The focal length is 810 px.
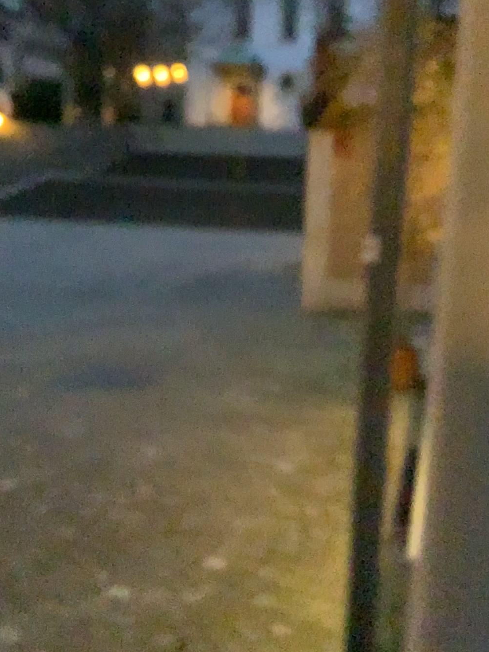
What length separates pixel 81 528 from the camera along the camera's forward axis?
11.2ft

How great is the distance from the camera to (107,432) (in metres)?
4.73

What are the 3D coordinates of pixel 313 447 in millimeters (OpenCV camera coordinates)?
(369, 645, 4341)

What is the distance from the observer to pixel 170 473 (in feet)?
13.3

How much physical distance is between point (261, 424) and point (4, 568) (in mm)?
1994

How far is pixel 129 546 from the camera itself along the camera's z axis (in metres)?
3.23

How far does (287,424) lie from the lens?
4749 millimetres

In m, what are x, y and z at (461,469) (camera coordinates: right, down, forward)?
(0.20, 0.13, 0.76)

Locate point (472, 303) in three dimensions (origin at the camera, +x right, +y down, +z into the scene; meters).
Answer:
(0.21, -0.02, 0.73)

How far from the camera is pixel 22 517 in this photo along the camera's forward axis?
3.54 meters

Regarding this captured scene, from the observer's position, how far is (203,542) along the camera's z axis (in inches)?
127

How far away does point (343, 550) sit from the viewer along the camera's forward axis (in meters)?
3.10

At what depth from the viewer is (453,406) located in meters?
0.76
